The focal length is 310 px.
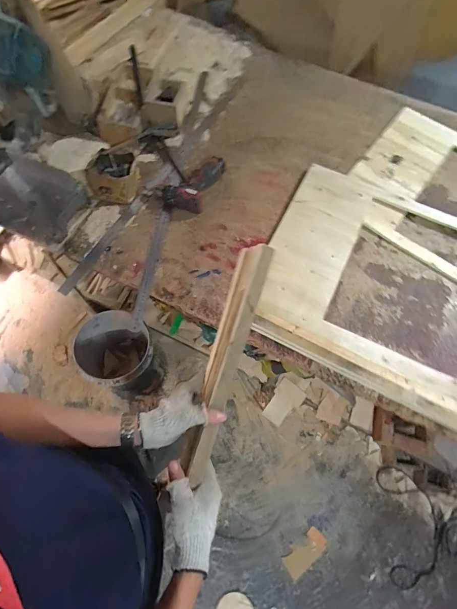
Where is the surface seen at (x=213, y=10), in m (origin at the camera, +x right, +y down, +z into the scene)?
(-0.073, -1.251, 1.481)

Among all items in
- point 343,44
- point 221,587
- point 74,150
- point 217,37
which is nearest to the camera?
point 74,150

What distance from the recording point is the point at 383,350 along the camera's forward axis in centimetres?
77.3

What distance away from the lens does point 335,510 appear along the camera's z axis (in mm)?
1244

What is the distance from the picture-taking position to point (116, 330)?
1352 millimetres

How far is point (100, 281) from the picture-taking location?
52.72 inches

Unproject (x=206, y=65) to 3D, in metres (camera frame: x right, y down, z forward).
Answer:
(-0.080, -0.802, 1.148)

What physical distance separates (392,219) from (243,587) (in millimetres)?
1391

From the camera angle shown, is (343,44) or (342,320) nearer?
(342,320)

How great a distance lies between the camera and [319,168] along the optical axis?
971 mm

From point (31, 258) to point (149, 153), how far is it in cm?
91.1

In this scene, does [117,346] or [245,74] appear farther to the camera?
[117,346]

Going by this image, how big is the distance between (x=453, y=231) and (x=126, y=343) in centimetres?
128.3

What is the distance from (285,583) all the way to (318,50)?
220.2cm

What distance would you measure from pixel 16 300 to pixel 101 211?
98.3cm

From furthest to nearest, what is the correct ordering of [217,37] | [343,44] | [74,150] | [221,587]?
[343,44] > [217,37] > [221,587] > [74,150]

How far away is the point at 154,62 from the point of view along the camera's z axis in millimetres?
1143

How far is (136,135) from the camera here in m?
0.996

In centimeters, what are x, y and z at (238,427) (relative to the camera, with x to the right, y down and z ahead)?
(4.0, 56.4, 137.1)

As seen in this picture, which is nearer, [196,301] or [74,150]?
[196,301]

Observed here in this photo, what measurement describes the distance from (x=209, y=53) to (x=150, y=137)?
42.0cm

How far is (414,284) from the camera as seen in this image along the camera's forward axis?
2.826ft

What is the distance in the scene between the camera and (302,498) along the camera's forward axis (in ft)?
4.124
